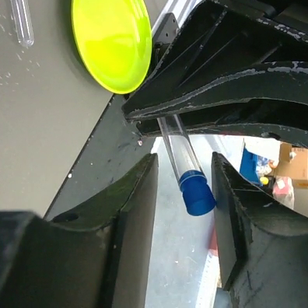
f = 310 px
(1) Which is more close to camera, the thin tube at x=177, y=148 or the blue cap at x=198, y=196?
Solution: The blue cap.
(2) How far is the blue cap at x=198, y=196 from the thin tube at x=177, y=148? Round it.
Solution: About 3 centimeters.
